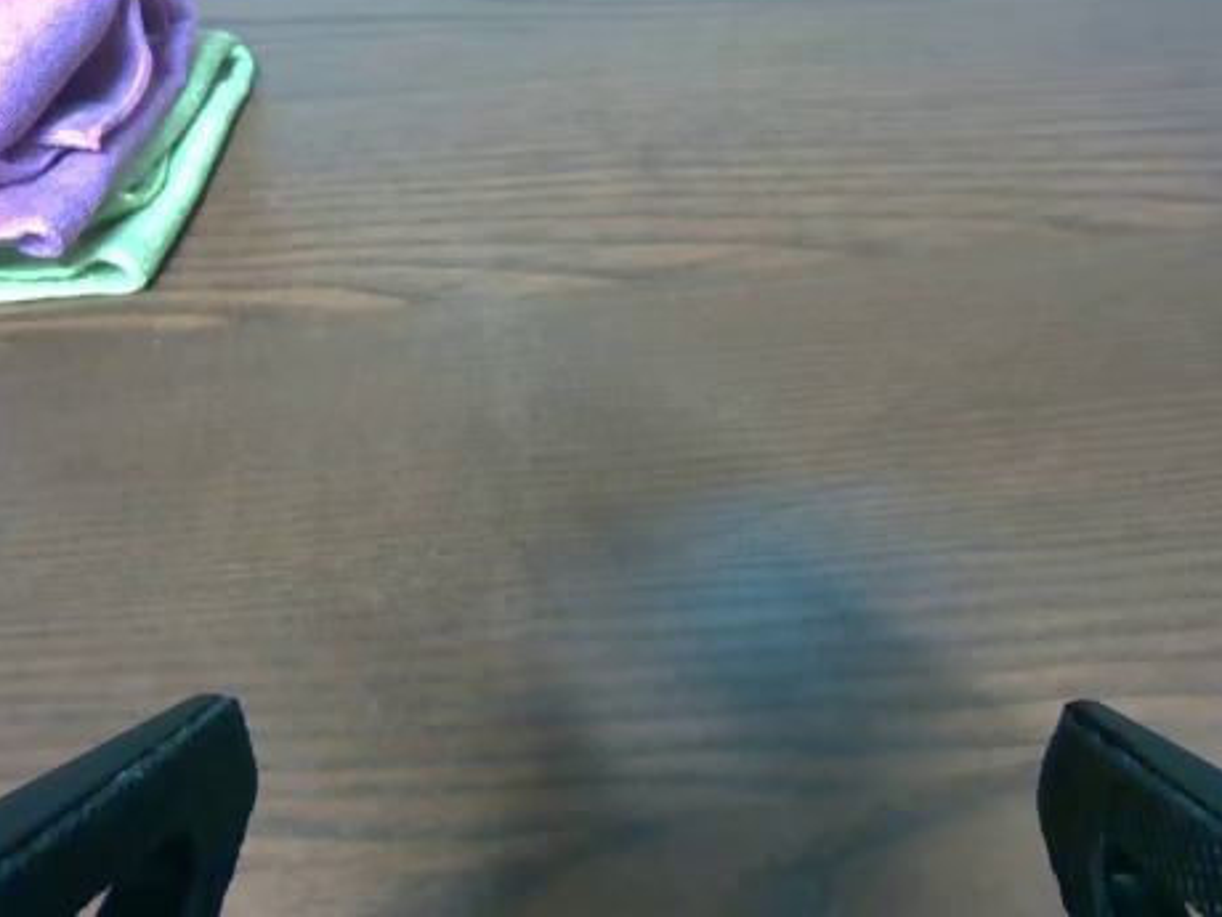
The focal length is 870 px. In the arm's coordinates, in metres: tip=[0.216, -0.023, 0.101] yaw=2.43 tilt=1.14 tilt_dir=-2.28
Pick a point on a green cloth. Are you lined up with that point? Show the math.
Green cloth: at (110, 264)
Going straight down, the gripper lands: below the image
Gap right in the image ≈ -0.192 m
Gap up in the image ≈ 0.209 m
Image right, in the arm's axes = (cos(yaw), sin(yaw)) = (cos(2.43), sin(2.43)) = (-0.757, 0.653)
Image up, in the arm's axes = (-sin(yaw), cos(yaw)) = (-0.653, -0.757)
Move = gap right × image right + gap up × image up = -0.192 × (-0.757, 0.653) + 0.209 × (-0.653, -0.757) = (0.009, -0.284) m
Target = tip + move = (0.216, -0.023) + (0.009, -0.284) = (0.225, -0.307) m
Length of the move = √(0.009² + (-0.284)²) = 0.284 m
Lined up (within 0.02 m)? 0.284 ≥ 0.02, so no
